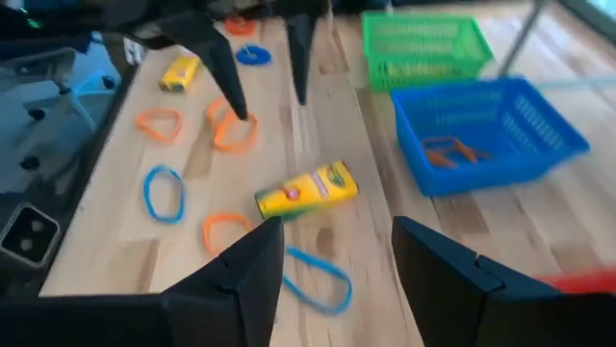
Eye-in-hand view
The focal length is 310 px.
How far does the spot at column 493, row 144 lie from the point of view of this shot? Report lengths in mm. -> 352 mm
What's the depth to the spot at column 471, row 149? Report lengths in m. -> 0.343 m
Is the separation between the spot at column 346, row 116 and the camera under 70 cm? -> yes
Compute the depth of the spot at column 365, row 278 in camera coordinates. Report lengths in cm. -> 26.6 cm
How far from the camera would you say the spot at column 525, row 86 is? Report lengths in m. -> 0.333 m
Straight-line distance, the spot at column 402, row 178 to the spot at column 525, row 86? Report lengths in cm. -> 16.7 cm
